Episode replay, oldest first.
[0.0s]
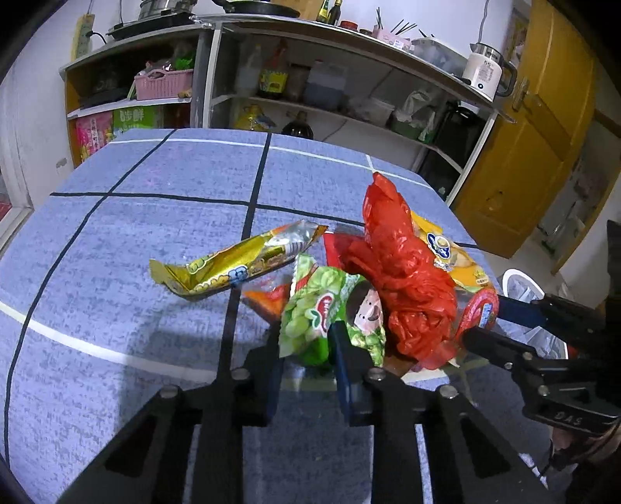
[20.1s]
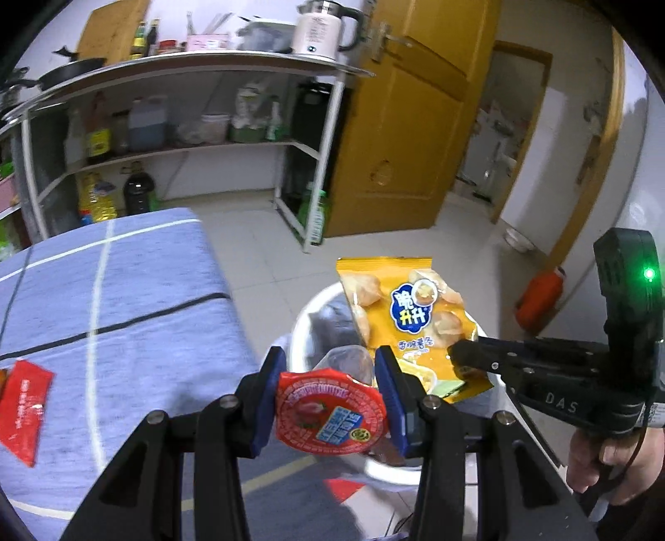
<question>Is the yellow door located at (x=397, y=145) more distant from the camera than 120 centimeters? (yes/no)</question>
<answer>no</answer>
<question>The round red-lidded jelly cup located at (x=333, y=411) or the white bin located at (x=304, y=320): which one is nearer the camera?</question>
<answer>round red-lidded jelly cup</answer>
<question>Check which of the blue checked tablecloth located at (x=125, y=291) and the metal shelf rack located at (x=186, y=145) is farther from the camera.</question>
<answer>metal shelf rack</answer>
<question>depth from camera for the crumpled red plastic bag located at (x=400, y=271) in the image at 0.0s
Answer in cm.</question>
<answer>12.4</answer>
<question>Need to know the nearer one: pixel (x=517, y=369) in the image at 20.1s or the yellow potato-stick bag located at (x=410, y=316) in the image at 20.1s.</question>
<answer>pixel (x=517, y=369) in the image at 20.1s</answer>
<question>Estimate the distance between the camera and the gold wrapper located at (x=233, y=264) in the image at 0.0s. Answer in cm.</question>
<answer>13.8</answer>
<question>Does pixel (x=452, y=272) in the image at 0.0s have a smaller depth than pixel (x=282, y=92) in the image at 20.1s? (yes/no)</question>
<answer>yes</answer>
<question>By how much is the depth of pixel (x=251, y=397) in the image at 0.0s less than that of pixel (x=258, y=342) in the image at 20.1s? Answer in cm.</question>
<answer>61.4</answer>
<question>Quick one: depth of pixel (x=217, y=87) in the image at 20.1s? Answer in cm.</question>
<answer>74.9</answer>
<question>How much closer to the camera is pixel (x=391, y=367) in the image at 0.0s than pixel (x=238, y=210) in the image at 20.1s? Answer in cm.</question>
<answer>105.4</answer>
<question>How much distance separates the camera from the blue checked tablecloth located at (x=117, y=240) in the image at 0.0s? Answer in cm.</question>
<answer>14.5</answer>
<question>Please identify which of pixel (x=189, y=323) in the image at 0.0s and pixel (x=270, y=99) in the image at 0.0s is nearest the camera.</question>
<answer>pixel (x=189, y=323) in the image at 0.0s</answer>
